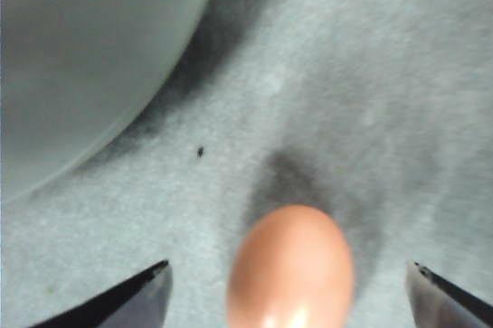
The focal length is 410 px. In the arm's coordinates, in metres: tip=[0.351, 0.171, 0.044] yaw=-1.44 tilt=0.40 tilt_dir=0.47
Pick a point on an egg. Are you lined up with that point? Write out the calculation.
Egg: at (289, 289)
Where the gripper would land: (296, 271)
Error right in the image ≈ -0.002 m
Error up in the image ≈ -0.004 m
Image right, in the arm's axes = (cos(yaw), sin(yaw)) = (cos(-1.44), sin(-1.44)) = (0.130, -0.991)
Image up, in the arm's axes = (-sin(yaw), cos(yaw)) = (0.991, 0.130)
Move = error right * image right + error up * image up = -0.002 * (0.130, -0.991) + (-0.004) * (0.991, 0.130) = (-0.004, 0.001) m
Goal = tip + move = (0.351, 0.171) + (-0.004, 0.001) = (0.347, 0.172) m
Length of the move = sqrt((-0.004)^2 + 0.001^2) = 0.004 m
Lined up (within 0.02 m)? 0.004 < 0.02, so yes
